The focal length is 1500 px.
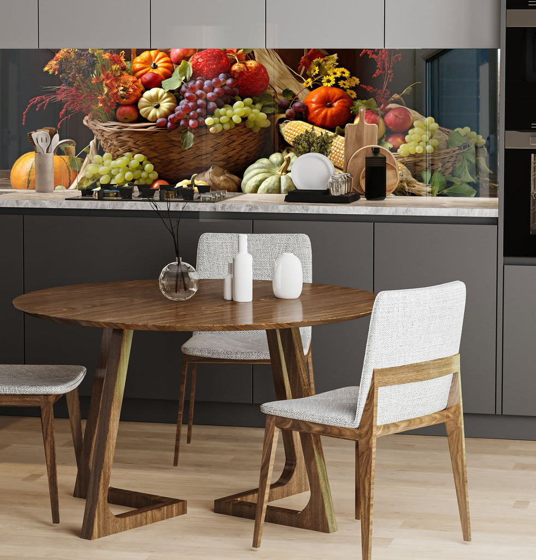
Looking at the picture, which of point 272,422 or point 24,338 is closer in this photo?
point 272,422

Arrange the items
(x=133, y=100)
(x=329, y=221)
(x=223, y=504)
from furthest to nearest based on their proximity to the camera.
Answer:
1. (x=133, y=100)
2. (x=329, y=221)
3. (x=223, y=504)

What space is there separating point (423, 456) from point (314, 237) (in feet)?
3.56

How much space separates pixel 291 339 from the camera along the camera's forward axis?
4.90m

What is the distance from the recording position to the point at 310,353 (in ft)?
19.7

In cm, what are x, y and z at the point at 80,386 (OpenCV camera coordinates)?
(-87, 49, 696)

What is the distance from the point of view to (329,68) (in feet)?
24.5

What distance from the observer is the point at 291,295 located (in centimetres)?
486

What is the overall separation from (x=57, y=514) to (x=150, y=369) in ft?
6.39

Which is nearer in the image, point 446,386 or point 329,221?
point 446,386

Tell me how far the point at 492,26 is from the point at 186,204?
5.11 feet

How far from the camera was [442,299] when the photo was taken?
4139mm

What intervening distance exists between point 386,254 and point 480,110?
1100 mm

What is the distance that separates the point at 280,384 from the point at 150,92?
2.97 metres

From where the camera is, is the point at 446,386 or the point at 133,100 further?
the point at 133,100

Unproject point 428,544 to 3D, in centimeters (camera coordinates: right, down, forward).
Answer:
(49, 81, 463)

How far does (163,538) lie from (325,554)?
1.74 ft

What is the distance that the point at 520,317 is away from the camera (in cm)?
633

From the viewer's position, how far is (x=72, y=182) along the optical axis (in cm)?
783

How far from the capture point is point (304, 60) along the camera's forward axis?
7494 millimetres

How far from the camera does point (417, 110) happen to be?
7349 millimetres

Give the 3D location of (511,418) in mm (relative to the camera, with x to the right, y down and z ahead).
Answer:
(1052, 596, 6488)

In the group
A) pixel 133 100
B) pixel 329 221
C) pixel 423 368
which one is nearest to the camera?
pixel 423 368
